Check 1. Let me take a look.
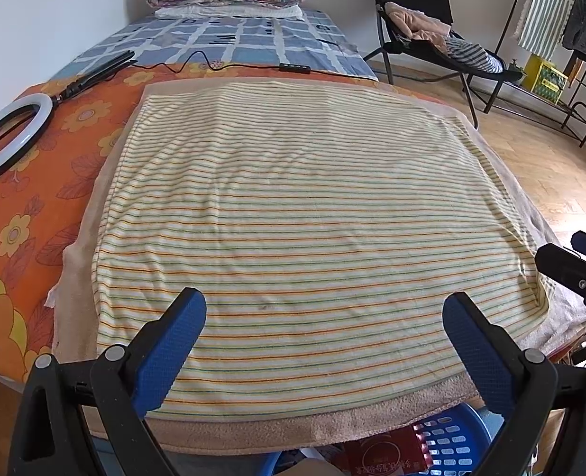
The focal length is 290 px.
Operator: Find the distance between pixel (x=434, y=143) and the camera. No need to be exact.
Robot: 417mm
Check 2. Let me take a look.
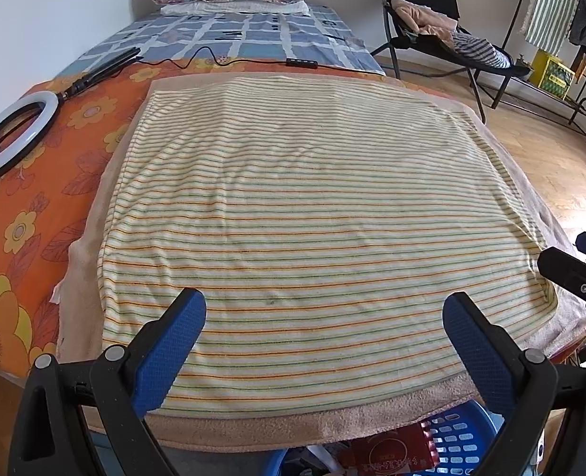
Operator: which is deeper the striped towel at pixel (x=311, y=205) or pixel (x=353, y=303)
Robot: the striped towel at pixel (x=311, y=205)
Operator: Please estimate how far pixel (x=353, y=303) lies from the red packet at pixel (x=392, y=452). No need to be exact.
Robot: 262mm
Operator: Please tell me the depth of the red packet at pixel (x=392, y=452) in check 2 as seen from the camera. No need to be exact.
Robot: 304mm
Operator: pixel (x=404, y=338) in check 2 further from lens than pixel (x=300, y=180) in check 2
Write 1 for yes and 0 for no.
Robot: 0
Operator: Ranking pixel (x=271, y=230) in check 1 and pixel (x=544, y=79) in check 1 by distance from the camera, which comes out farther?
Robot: pixel (x=544, y=79) in check 1
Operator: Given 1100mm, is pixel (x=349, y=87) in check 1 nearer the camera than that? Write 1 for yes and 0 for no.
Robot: 1
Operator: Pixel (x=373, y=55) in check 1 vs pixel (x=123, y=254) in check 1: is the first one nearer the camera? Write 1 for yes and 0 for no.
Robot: 0
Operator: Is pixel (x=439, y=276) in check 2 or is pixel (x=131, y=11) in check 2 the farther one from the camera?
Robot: pixel (x=131, y=11) in check 2
